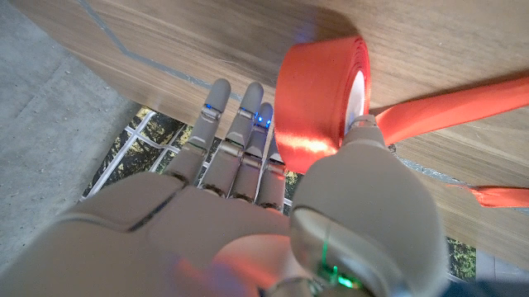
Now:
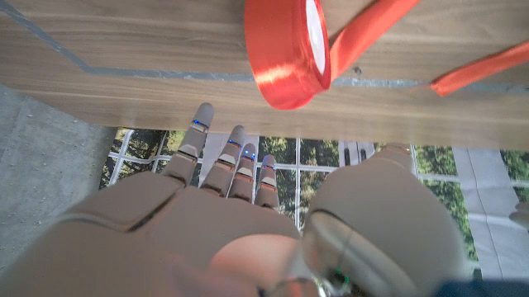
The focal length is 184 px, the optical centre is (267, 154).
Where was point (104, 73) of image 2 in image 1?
[139, 60]
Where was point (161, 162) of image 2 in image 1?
[170, 152]
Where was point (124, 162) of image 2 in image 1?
[137, 139]
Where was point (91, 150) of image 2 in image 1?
[112, 118]
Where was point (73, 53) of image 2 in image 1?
[114, 35]
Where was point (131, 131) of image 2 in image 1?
[153, 113]
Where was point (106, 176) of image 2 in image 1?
[116, 147]
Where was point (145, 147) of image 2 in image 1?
[161, 132]
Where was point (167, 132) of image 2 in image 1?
[185, 125]
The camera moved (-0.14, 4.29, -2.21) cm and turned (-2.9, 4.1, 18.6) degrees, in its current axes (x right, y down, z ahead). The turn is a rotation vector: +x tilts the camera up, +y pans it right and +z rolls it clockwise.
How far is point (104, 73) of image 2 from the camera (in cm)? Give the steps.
In image 1: (139, 60)
Lens distortion: small, but non-square pixels can throw off triangulation
Estimated depth ≈ 30.1 cm
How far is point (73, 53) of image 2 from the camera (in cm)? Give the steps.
In image 1: (114, 35)
Lens distortion: small, but non-square pixels can throw off triangulation
Estimated depth ≈ 25.9 cm
